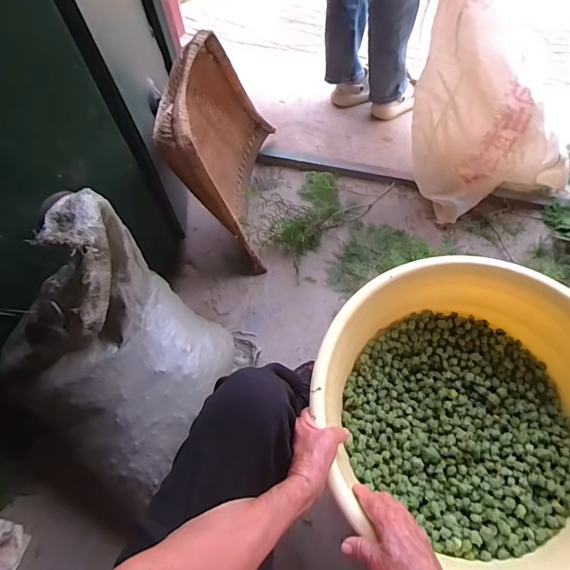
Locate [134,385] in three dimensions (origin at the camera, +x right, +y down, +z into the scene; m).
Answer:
(-0.275, 0.184, 0.768)

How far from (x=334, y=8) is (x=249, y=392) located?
1.17 meters

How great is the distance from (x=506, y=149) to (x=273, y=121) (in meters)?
0.73

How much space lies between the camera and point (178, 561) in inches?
14.48

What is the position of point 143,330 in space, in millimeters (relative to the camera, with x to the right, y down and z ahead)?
(-277, 87, 811)

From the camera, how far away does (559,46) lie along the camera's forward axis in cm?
170.5

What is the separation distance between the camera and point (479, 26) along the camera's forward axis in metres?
0.82

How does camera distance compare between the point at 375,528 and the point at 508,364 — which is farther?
the point at 508,364

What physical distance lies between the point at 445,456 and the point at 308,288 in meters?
0.54

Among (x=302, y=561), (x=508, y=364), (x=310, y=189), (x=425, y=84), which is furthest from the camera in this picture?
(x=310, y=189)

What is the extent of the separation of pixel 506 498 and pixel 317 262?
0.68 m

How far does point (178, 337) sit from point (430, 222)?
0.75 metres

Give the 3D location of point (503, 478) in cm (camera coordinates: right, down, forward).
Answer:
(33.2, 29.0, 57.6)

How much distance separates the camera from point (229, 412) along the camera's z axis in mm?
463

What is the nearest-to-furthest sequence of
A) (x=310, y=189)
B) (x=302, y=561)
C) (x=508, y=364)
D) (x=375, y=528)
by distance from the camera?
(x=375, y=528) → (x=508, y=364) → (x=302, y=561) → (x=310, y=189)

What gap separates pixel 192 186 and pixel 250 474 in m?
0.61

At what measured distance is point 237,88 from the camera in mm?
1038

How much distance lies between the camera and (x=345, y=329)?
0.61 m

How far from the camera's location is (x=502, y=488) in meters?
0.57

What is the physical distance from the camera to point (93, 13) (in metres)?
0.65

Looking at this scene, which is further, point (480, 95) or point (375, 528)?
point (480, 95)

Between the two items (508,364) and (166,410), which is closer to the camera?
(508,364)

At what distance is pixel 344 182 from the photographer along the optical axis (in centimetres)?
117.4
